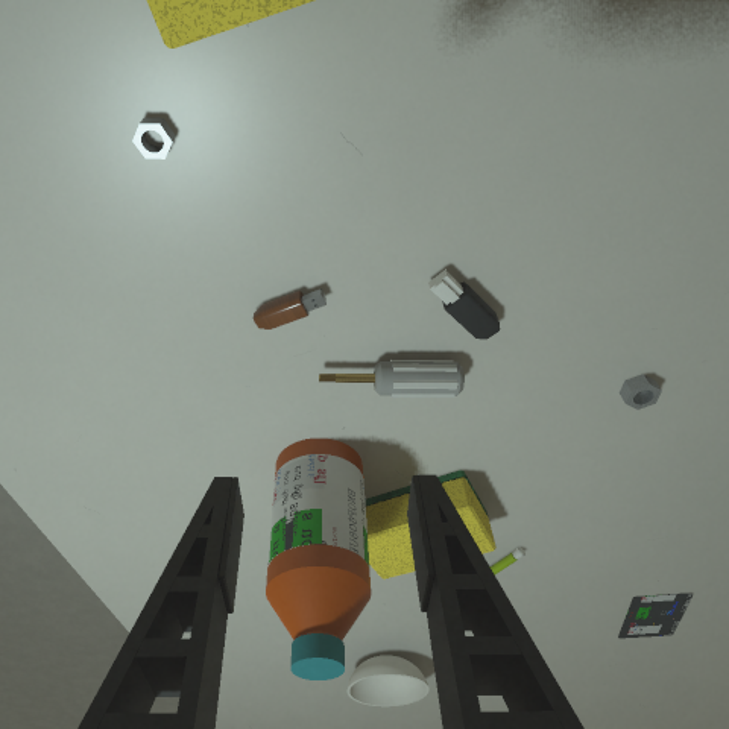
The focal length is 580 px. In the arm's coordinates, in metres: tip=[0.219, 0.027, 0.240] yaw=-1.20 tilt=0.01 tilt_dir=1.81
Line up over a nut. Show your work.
Nut: pixel (149, 148)
Where the gripper would land: (324, 170)
Error right in the picture ≈ -0.082 m
Error up in the picture ≈ 0.015 m
Picture right, in the arm's axes = (cos(yaw), sin(yaw)) = (cos(-1.20), sin(-1.20)) = (0.362, -0.932)
Picture up, in the arm's axes = (-sin(yaw), cos(yaw)) = (0.932, 0.362)
Move = error right · picture right + error up · picture up = -0.082 · (0.362, -0.932) + 0.015 · (0.932, 0.362) = (-0.016, 0.082) m
Goal = tip + move = (0.219, 0.027) + (-0.016, 0.082) = (0.203, 0.109) m
Length of the move = √((-0.016)² + 0.082²) = 0.084 m
Lined up before the move (within 0.02 m)? 0.084 ≥ 0.02, so no
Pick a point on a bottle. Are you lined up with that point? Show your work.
Bottle: pixel (318, 552)
Where the gripper would land: (324, 170)
Error right in the picture ≈ -0.006 m
Error up in the picture ≈ -0.191 m
Picture right, in the arm's axes = (cos(yaw), sin(yaw)) = (cos(-1.20), sin(-1.20)) = (0.362, -0.932)
Picture up, in the arm's axes = (-sin(yaw), cos(yaw)) = (0.932, 0.362)
Move = error right · picture right + error up · picture up = -0.006 · (0.362, -0.932) + (-0.191) · (0.932, 0.362) = (-0.180, -0.064) m
Goal = tip + move = (0.219, 0.027) + (-0.180, -0.064) = (0.039, -0.037) m
Length of the move = √((-0.180)² + (-0.064)²) = 0.191 m
Lined up (within 0.02 m)? 0.191 ≥ 0.02, so no
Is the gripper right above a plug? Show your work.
Plug: pixel (287, 309)
Where the gripper would land: (324, 170)
Error right in the picture ≈ -0.021 m
Error up in the picture ≈ -0.072 m
Picture right, in the arm's axes = (cos(yaw), sin(yaw)) = (cos(-1.20), sin(-1.20)) = (0.362, -0.932)
Picture up, in the arm's axes = (-sin(yaw), cos(yaw)) = (0.932, 0.362)
Move = error right · picture right + error up · picture up = -0.021 · (0.362, -0.932) + (-0.072) · (0.932, 0.362) = (-0.075, -0.006) m
Goal = tip + move = (0.219, 0.027) + (-0.075, -0.006) = (0.144, 0.021) m
Length of the move = √((-0.075)² + (-0.006)²) = 0.075 m
Lined up (within 0.02 m)? 0.075 ≥ 0.02, so no
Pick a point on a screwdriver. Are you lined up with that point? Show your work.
Screwdriver: pixel (409, 378)
Where the gripper would land: (324, 170)
Error right in the picture ≈ 0.049 m
Error up in the picture ≈ -0.119 m
Picture right, in the arm's axes = (cos(yaw), sin(yaw)) = (cos(-1.20), sin(-1.20)) = (0.362, -0.932)
Picture up, in the arm's axes = (-sin(yaw), cos(yaw)) = (0.932, 0.362)
Move = error right · picture right + error up · picture up = 0.049 · (0.362, -0.932) + (-0.119) · (0.932, 0.362) = (-0.093, -0.089) m
Goal = tip + move = (0.219, 0.027) + (-0.093, -0.089) = (0.126, -0.062) m
Length of the move = √((-0.093)² + (-0.089)²) = 0.129 m
Lined up (within 0.02 m)? 0.129 ≥ 0.02, so no
